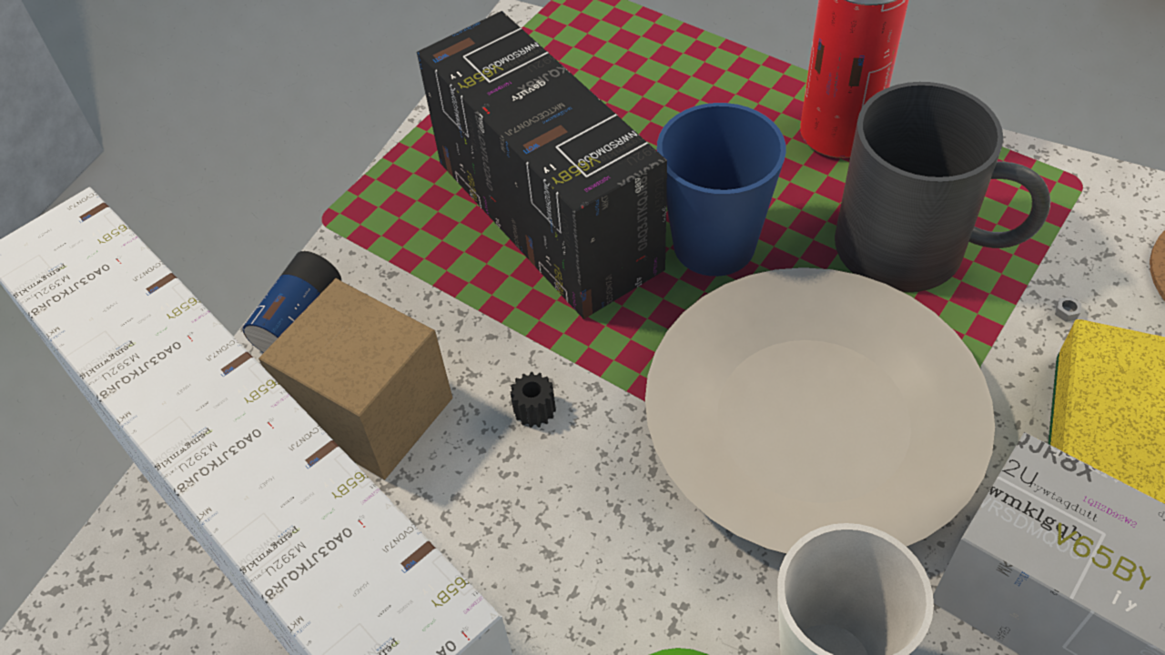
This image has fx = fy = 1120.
point 866,516 observed depth: 59 centimetres
the plate @ 818,408 z distance from camera: 64 centimetres
distance between the plate @ 818,408 and the nut @ 1070,305: 17 centimetres
point 884,115 depth value: 67 centimetres
